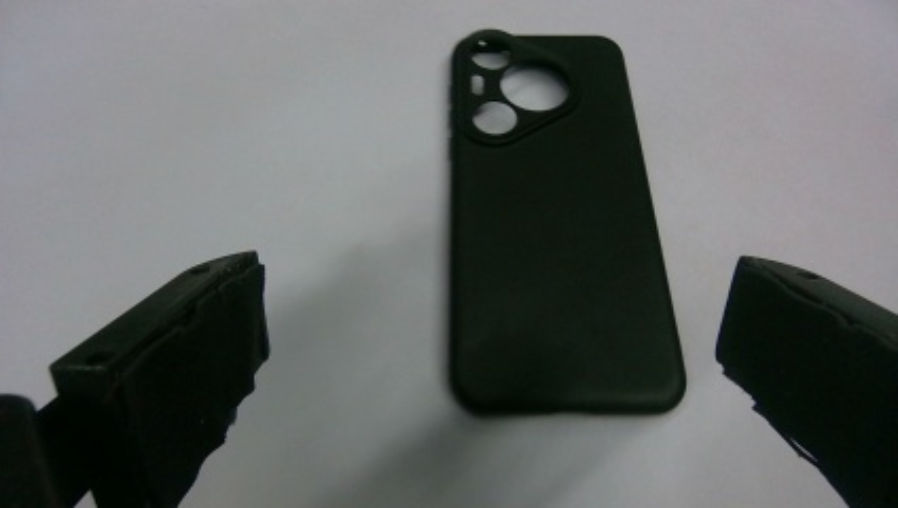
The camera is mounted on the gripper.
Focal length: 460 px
- How much is the width of the black phone case seen at (555,227)?
- 3.0 inches
- What's the distance from my viewpoint to the black phone case seen at (555,227)?
- 6.7 inches
